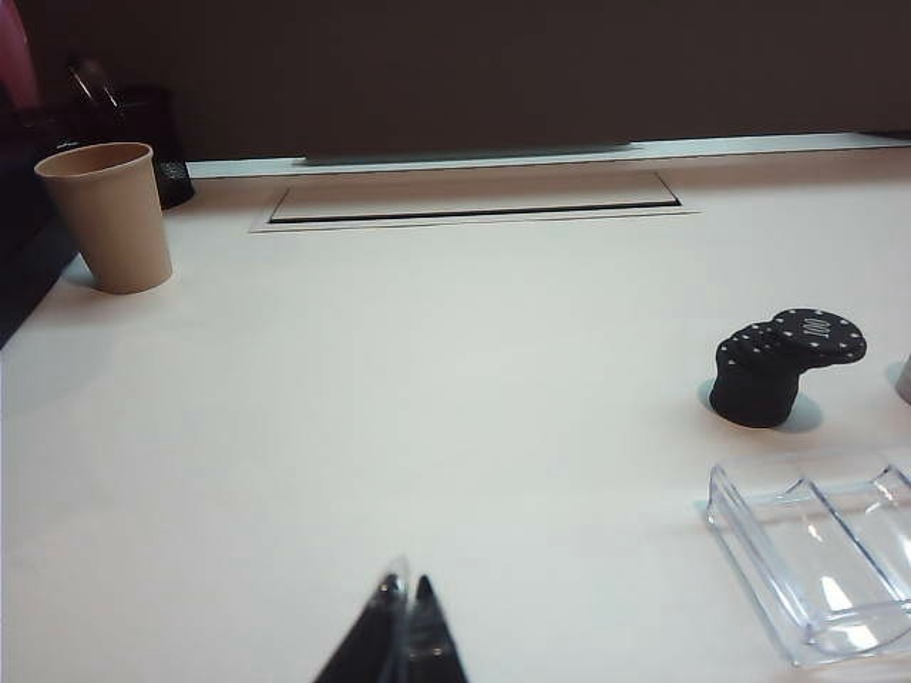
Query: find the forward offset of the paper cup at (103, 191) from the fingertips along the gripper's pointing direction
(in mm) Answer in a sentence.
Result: The approach-axis offset between the TCP and the paper cup at (103, 191) is 359 mm.
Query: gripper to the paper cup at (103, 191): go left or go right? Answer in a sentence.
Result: With the gripper as reference, the paper cup at (103, 191) sits to the left.
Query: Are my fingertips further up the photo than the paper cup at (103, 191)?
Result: No.
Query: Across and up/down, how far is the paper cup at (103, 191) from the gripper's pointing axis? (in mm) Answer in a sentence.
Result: It's 236 mm to the left and 41 mm down in the gripper's frame.
